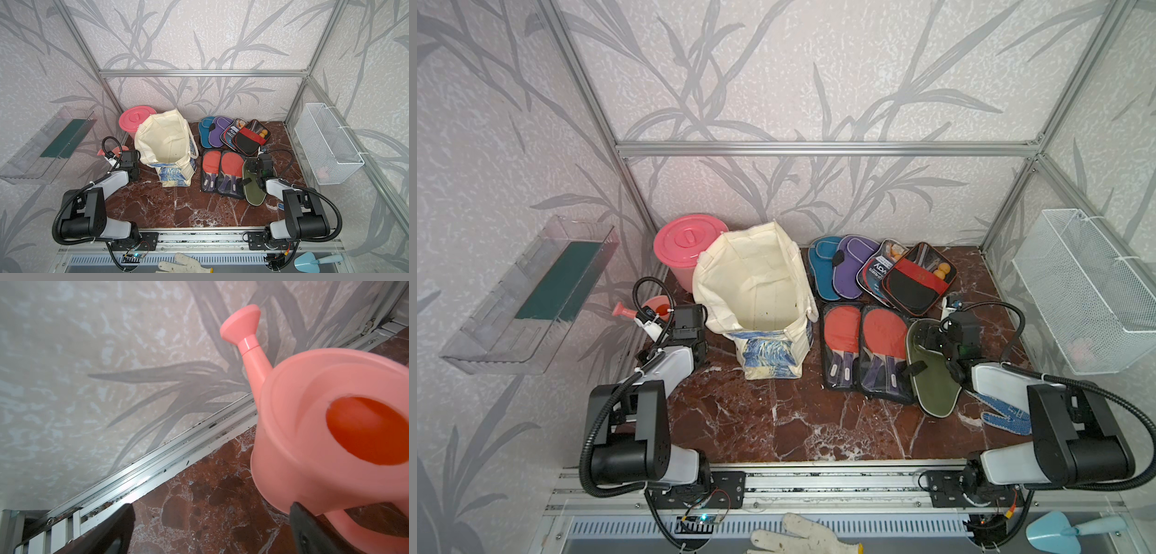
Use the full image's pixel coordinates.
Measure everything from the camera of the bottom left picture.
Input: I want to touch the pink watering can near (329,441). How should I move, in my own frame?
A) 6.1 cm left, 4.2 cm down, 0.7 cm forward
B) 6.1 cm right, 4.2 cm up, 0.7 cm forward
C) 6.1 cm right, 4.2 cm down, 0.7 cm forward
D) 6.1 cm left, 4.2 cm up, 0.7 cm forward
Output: B)
